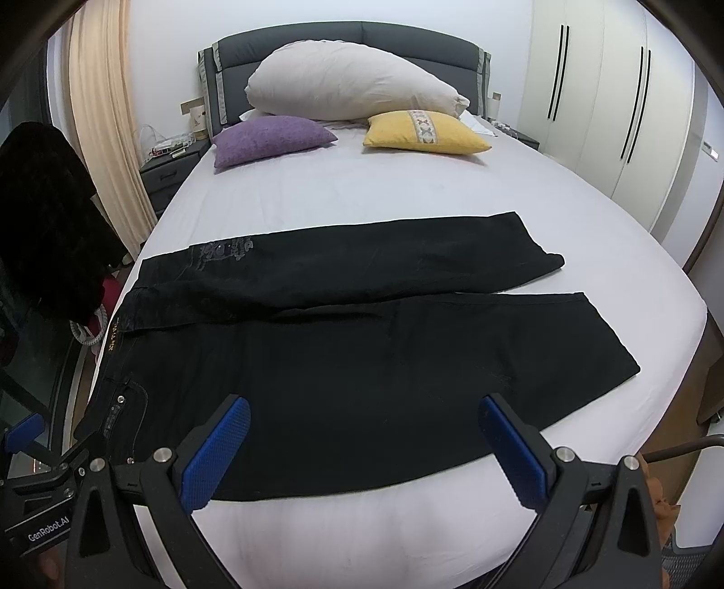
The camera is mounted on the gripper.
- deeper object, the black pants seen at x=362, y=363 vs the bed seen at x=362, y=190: bed
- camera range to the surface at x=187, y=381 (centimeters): 25
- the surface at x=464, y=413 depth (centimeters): 25
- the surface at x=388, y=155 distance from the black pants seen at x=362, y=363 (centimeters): 77
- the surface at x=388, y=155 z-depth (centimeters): 81
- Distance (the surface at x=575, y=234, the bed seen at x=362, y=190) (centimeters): 55
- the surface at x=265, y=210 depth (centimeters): 54
